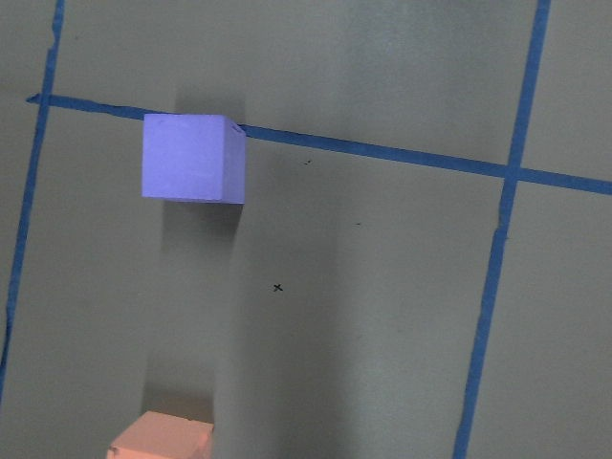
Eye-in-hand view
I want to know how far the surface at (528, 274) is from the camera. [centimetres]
34.3 centimetres
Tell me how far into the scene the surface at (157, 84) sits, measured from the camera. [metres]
0.376 metres
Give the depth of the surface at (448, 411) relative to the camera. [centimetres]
35.1 centimetres
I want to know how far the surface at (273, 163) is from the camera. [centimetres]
36.5 centimetres
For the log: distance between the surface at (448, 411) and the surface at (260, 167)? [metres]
0.248 metres
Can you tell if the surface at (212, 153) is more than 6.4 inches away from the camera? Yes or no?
Yes
